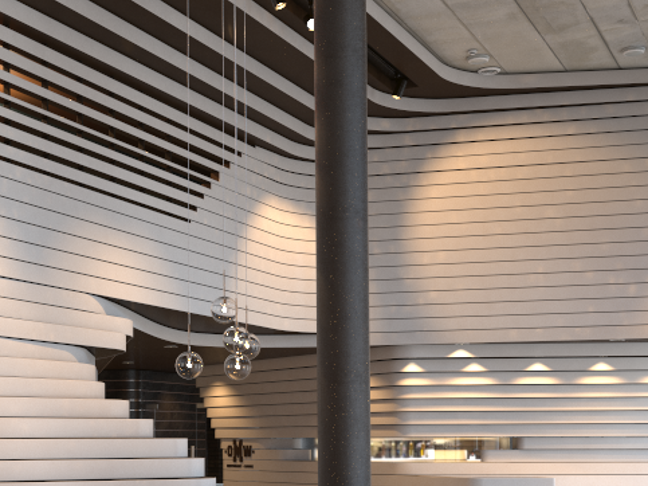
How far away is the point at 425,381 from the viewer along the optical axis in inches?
655

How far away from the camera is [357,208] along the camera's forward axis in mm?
8556

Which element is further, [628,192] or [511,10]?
[628,192]

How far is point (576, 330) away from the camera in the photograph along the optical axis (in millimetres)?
15956

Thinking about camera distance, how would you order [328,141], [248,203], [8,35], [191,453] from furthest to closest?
[191,453]
[248,203]
[8,35]
[328,141]

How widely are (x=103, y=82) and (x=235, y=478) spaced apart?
928 cm

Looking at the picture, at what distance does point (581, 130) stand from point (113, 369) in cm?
938

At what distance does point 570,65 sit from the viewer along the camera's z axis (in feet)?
52.2

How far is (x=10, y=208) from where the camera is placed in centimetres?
1051

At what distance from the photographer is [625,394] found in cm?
1681

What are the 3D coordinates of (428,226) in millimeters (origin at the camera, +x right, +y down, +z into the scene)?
(1395, -205, 16502)

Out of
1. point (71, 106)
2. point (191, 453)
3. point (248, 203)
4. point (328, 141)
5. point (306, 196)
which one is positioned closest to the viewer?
point (328, 141)

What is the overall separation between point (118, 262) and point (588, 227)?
683 centimetres

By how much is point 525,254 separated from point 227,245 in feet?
13.7

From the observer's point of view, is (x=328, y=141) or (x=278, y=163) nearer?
(x=328, y=141)

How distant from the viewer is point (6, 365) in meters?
10.1

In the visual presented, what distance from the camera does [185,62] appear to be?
13.1 metres

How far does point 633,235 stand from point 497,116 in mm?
2363

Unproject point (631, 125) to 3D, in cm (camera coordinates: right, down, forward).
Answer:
(392, -147, 1625)

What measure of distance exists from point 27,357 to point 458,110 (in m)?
7.85

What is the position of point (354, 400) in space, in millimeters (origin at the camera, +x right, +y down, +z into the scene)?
(219, 1102, 8315)

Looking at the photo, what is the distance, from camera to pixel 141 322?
13.7 metres

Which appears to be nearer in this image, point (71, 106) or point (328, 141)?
point (328, 141)
